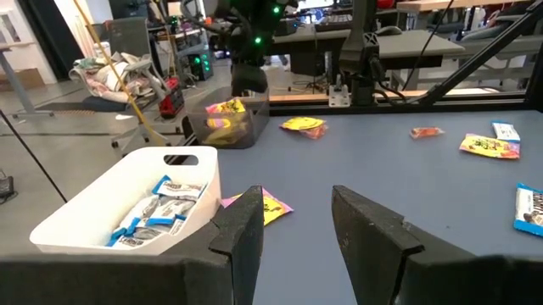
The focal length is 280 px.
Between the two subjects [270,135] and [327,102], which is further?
[327,102]

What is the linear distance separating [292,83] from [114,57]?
197.9cm

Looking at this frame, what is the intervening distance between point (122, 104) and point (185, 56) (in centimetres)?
192.2

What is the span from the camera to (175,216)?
0.34 metres

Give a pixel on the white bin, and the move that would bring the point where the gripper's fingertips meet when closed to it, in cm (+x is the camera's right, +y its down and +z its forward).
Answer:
[127,211], offset (-21.6, 6.0, 27.5)

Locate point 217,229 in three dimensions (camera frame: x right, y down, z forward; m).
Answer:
(-0.014, 0.019, 0.070)

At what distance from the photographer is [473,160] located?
0.44 m

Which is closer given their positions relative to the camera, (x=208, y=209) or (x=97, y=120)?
(x=208, y=209)

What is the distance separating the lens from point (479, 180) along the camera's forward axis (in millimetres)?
398

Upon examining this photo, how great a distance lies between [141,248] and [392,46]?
3.639 ft

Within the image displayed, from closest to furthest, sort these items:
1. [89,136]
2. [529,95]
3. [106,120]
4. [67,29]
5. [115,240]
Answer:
[115,240] < [529,95] < [89,136] < [106,120] < [67,29]

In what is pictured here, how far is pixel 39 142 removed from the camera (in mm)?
2959

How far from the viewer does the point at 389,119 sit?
0.62 metres

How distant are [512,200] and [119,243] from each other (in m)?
0.50

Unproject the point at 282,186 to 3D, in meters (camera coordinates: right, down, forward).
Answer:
(0.013, 0.050, 0.435)

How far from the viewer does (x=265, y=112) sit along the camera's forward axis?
0.64 m

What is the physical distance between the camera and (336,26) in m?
1.00

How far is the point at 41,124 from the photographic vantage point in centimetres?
347.0
